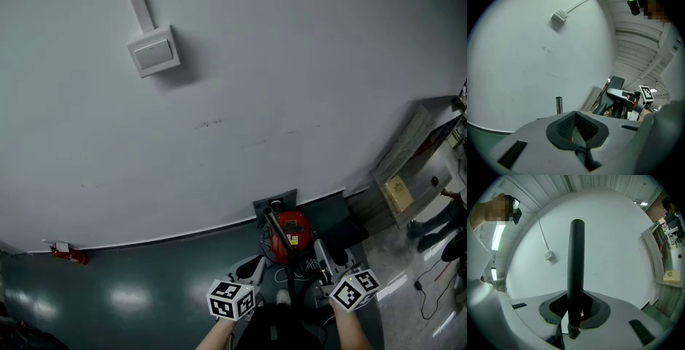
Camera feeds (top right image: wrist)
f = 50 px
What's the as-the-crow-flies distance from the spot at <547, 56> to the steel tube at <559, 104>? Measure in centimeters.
They're about 32.5 centimeters apart.
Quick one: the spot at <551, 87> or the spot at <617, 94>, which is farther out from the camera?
Probably the spot at <551, 87>.
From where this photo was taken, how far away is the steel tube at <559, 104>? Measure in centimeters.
23.2 centimeters from the camera.
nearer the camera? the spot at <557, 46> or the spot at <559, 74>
The spot at <557, 46>, I think.
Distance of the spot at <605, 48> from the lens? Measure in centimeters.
I'd estimate 75.6 centimeters.
